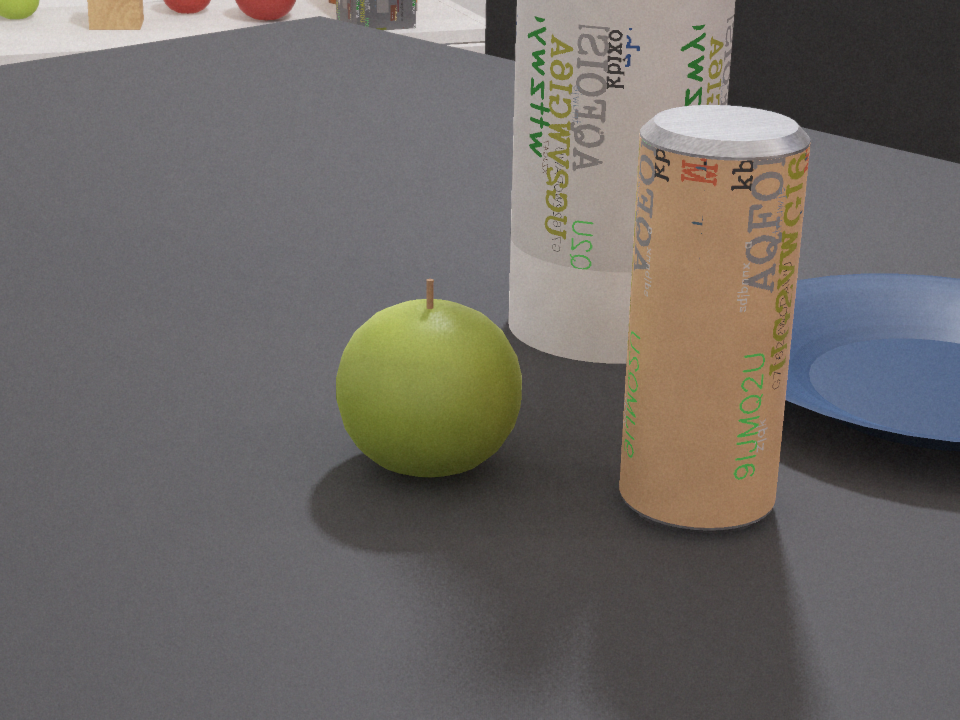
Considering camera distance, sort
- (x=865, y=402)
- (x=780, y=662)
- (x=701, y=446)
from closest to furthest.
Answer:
1. (x=780, y=662)
2. (x=701, y=446)
3. (x=865, y=402)

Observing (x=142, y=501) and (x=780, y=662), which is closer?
(x=780, y=662)

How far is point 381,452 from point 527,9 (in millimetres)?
200

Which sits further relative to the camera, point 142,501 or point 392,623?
point 142,501

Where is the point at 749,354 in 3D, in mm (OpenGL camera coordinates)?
(85, 2, -518)

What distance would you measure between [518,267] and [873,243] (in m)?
0.232

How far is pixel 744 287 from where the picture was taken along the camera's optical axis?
508 mm

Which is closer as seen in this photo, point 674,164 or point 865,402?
point 674,164

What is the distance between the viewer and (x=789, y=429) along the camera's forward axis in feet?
2.049

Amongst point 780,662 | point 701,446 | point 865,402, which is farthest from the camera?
point 865,402

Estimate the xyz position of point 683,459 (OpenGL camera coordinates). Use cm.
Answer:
(6.6, -3.2, -53.2)

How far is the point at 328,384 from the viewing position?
0.656m

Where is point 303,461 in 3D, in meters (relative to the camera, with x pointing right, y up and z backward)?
(-0.063, -0.036, -0.591)

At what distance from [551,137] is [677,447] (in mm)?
175

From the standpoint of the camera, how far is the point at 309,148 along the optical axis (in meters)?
0.982

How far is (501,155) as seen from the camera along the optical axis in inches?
38.42

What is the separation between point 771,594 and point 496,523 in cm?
9.5

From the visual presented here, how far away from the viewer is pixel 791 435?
0.619 metres

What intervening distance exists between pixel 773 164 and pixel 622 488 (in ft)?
0.416

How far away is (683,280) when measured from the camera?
51.0 cm

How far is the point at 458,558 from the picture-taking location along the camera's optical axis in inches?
20.79

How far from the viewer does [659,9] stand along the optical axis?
62.7cm

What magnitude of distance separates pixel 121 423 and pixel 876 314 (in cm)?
32.3
